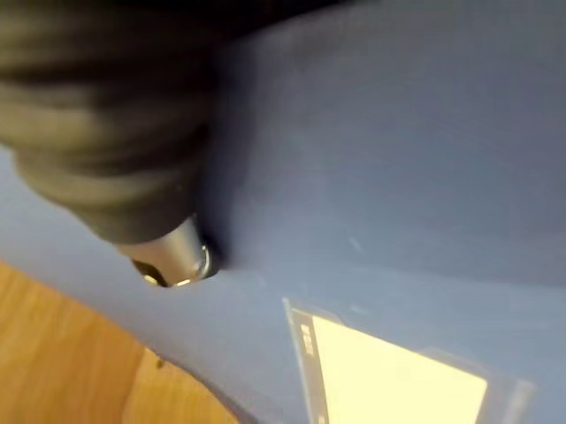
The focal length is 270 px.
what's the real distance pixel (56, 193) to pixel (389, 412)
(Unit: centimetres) Straight line: 14.7 centimetres.
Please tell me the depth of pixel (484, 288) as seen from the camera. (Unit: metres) Approximately 0.057 metres.
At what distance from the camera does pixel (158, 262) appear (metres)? It's roughly 0.079 metres from the lens.
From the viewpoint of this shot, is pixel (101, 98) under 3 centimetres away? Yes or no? No.
